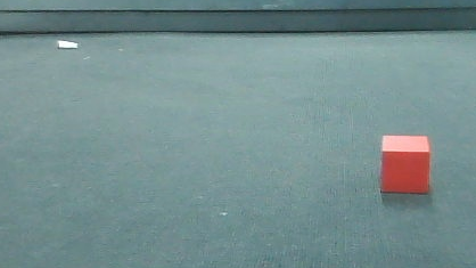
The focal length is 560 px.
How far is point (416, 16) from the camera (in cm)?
106.1
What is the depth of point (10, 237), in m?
0.386
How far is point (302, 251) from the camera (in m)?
0.359
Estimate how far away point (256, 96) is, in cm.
70.6
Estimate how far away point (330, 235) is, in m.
0.376
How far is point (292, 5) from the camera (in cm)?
107.4
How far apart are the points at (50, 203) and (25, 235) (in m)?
0.051
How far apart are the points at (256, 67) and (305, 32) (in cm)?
29.1
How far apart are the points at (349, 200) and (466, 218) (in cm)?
8.7
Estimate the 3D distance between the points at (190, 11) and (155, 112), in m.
0.516
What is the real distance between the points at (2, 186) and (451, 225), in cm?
35.8
